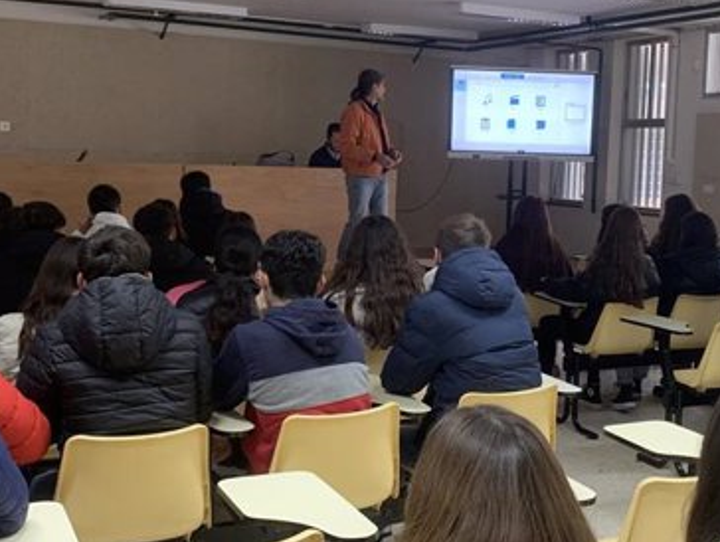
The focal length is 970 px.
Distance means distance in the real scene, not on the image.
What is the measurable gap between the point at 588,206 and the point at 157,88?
4.66 meters

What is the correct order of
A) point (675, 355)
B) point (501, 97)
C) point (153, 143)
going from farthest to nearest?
point (153, 143)
point (501, 97)
point (675, 355)

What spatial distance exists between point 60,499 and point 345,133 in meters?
4.70

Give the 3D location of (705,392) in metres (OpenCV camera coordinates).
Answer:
(1.81, 0.64, 4.97)

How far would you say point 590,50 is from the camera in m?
10.00

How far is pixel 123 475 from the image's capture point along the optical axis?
8.89 feet

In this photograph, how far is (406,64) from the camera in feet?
36.6

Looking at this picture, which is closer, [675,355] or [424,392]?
[424,392]

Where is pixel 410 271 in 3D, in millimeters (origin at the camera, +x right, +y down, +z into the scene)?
(219, 3, 4163)

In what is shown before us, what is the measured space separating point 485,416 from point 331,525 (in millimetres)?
1097

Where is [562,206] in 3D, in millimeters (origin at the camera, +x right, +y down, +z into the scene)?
(2242, -711, 10585)

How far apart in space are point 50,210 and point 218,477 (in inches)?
81.3

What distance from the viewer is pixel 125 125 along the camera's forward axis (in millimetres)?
10264

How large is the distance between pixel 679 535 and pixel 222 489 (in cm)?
116

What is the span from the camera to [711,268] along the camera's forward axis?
5549mm

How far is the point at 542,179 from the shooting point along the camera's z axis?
11091 mm

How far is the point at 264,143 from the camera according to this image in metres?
10.8

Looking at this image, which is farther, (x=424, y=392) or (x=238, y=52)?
(x=238, y=52)

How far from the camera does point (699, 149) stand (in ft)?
28.1

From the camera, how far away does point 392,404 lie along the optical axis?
310 cm

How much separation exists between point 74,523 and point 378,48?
29.4 ft

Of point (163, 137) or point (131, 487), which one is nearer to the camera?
point (131, 487)

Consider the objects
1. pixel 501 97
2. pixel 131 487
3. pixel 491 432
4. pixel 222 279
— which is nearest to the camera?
pixel 491 432
